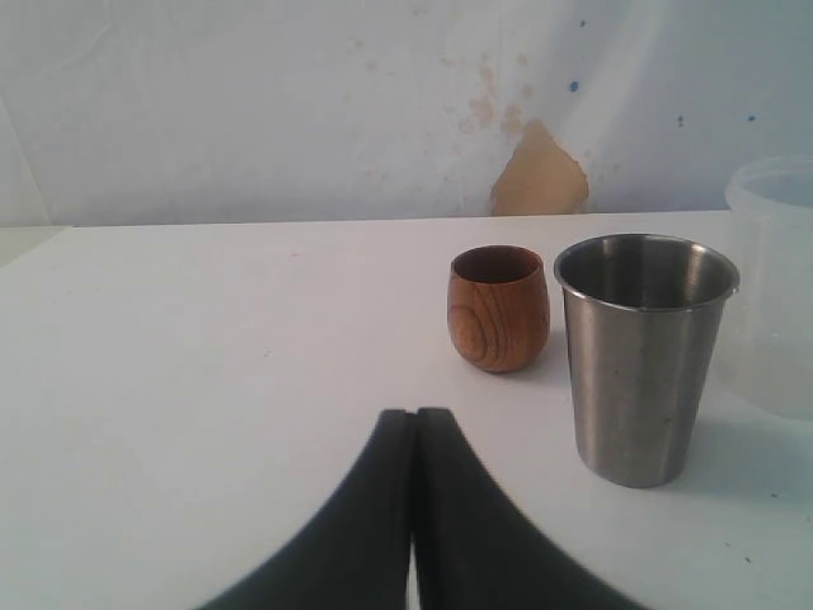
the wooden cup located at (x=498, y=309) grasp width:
7.1 centimetres.
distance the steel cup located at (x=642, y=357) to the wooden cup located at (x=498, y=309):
12.9 centimetres.
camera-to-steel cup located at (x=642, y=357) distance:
30.4 centimetres.
